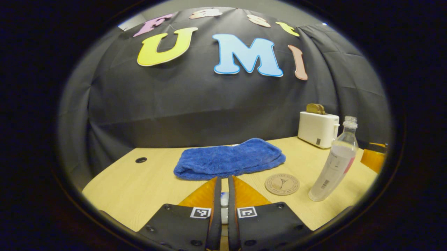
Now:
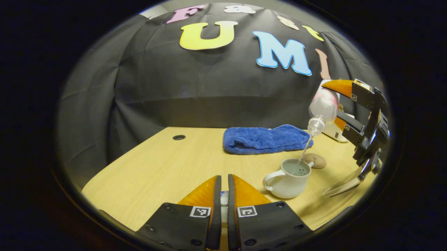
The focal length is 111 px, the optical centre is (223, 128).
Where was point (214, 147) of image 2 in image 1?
[168, 171]
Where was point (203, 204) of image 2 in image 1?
on the gripper
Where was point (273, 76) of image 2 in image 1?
[235, 84]
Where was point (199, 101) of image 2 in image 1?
[158, 121]
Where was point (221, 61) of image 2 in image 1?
[177, 74]
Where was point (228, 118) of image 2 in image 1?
[190, 136]
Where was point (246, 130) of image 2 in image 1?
[204, 151]
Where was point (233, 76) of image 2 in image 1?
[188, 90]
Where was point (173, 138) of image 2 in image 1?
[136, 161]
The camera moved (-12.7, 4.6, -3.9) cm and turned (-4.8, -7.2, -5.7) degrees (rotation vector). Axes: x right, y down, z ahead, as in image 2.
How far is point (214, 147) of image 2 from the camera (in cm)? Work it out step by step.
Match in image 1: (168, 171)
Lens distortion: too large to triangulate
Estimated depth ≈ 38.9 cm
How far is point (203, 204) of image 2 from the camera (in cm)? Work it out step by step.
Match in image 1: it moves with the camera, so can't triangulate
Estimated depth ≈ 6.9 cm
